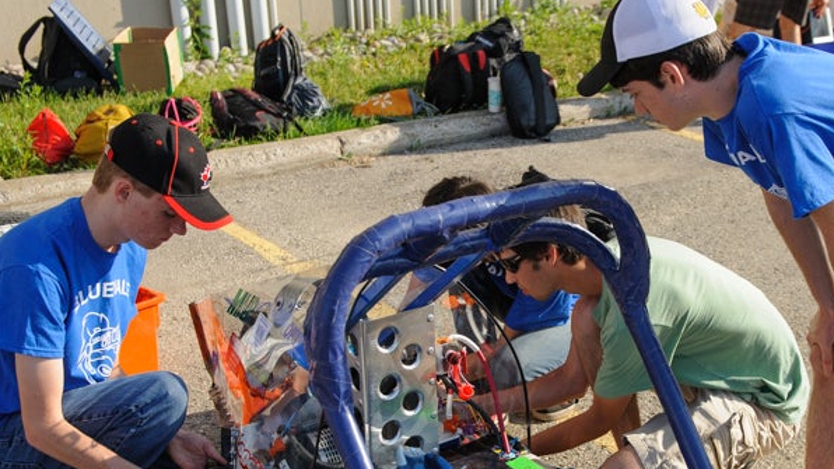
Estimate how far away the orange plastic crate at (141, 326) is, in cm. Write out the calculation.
Edges: (144, 286), (138, 373)
Actual span: about 32.9 cm
Span in pixels = sqrt((144 - 138)^2 + (373 - 286)^2) = 87 px
Focal length: about 1090 px
Depth = focal length * actual span / span in pixels = 1090 * 32.9 / 87 = 412.2 cm
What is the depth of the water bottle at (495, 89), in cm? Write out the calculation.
Edges: (494, 59), (493, 113)
Actual span: about 40.1 cm
Span in pixels = sqrt((494 - 493)^2 + (113 - 59)^2) = 54 px
Depth = focal length * actual span / span in pixels = 1090 * 40.1 / 54 = 809.4 cm
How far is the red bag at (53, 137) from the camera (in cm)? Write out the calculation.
Edges: (34, 118), (67, 160)
Actual span: about 33.7 cm
Span in pixels = sqrt((67 - 34)^2 + (160 - 118)^2) = 53 px
Depth = focal length * actual span / span in pixels = 1090 * 33.7 / 53 = 693.1 cm
